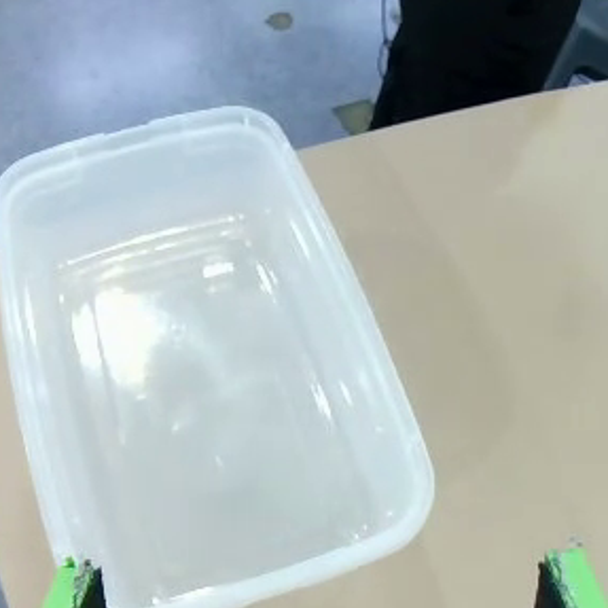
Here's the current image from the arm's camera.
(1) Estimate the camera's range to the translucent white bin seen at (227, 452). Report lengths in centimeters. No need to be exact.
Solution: 53
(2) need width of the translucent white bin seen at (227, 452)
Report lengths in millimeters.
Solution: 213
